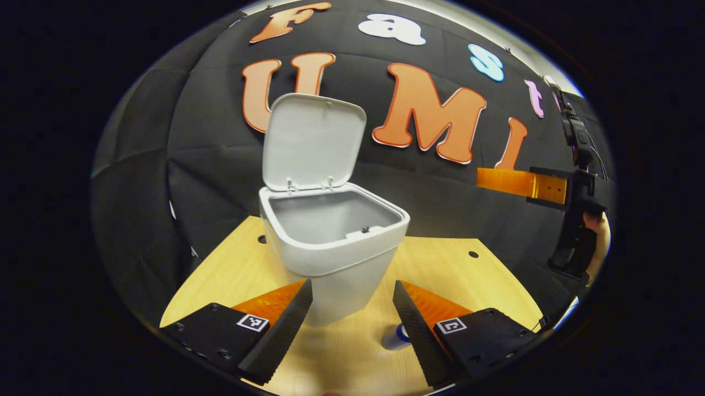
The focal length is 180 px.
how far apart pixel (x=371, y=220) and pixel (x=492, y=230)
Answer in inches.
Looks like 30.5 inches.
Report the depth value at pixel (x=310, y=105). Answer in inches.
10.8 inches.
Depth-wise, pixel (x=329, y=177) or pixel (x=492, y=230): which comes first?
Pixel (x=329, y=177) is closest.
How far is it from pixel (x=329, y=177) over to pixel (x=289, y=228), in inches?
Around 6.3 inches.
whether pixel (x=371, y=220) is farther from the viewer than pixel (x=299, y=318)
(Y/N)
Y.
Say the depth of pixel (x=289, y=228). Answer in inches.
It's 15.1 inches away.
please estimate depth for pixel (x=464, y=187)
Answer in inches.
Looks like 22.9 inches.
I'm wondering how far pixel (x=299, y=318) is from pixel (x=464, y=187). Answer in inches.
Roughly 27.1 inches.
